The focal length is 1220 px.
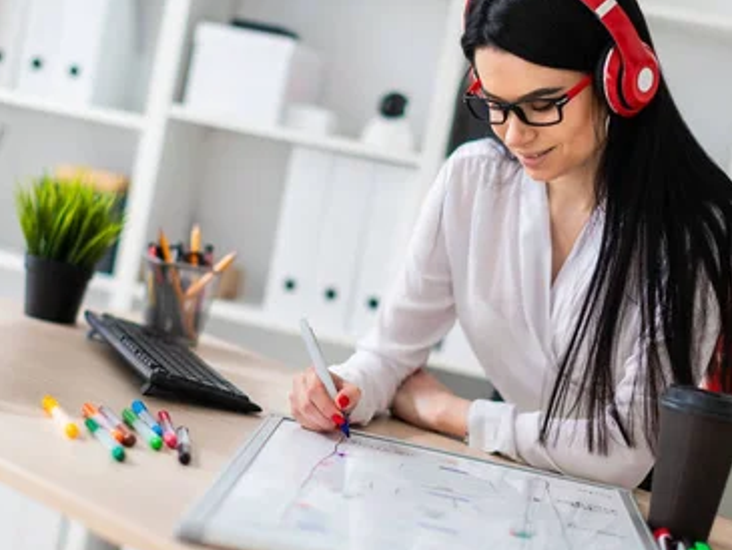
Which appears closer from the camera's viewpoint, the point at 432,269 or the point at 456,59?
the point at 432,269

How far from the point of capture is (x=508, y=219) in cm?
166

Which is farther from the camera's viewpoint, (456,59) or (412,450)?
(456,59)

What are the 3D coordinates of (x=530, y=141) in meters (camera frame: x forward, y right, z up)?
(1.46, 0.19, 0.16)

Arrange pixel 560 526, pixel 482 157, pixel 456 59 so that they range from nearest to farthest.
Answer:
1. pixel 560 526
2. pixel 482 157
3. pixel 456 59

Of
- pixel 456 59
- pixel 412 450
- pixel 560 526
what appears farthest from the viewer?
pixel 456 59

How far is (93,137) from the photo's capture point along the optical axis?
2.77 metres

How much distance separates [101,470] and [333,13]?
1811 mm

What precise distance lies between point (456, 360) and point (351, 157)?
44 cm

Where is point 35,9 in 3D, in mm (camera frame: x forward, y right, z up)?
(2454, -674, 542)

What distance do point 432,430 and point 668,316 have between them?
0.32m

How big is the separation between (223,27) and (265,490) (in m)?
1.58

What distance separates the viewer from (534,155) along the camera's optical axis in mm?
1475

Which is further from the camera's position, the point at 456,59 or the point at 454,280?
the point at 456,59

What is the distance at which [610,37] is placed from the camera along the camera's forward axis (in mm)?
1399

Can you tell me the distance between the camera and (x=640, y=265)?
151cm

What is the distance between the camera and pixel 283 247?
2401 millimetres

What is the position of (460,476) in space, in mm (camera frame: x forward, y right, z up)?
(1208, 93, -199)

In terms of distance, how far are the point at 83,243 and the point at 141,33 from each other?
996 millimetres

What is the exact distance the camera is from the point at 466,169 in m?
1.67

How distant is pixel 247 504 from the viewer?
0.96m

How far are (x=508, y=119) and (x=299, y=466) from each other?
53cm

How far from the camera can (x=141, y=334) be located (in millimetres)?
1676
